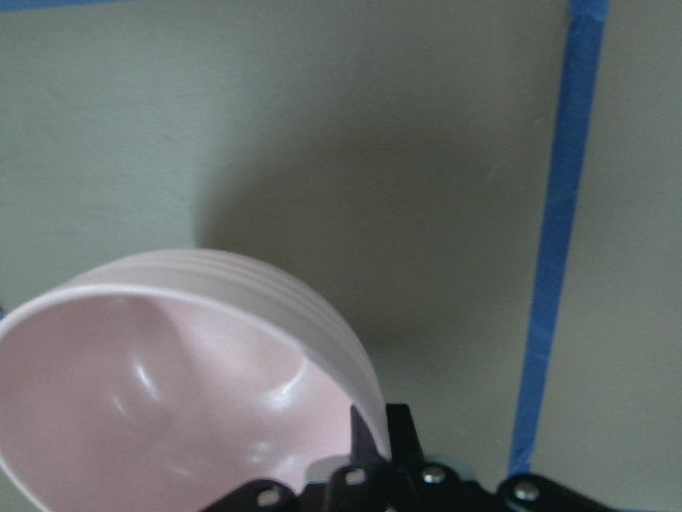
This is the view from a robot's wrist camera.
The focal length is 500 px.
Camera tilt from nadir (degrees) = 30°
